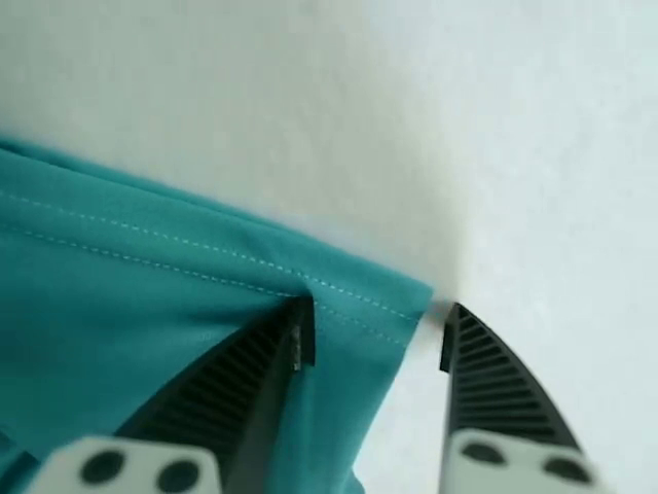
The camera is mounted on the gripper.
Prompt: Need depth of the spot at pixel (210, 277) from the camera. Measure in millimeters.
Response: 125

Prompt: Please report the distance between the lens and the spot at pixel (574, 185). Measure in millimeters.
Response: 118

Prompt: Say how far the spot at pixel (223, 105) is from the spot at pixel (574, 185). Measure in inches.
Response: 3.5

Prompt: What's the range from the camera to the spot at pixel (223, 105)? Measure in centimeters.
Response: 11.1

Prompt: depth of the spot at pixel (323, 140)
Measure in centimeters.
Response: 11.4

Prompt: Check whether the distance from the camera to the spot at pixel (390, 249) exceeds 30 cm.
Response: No.

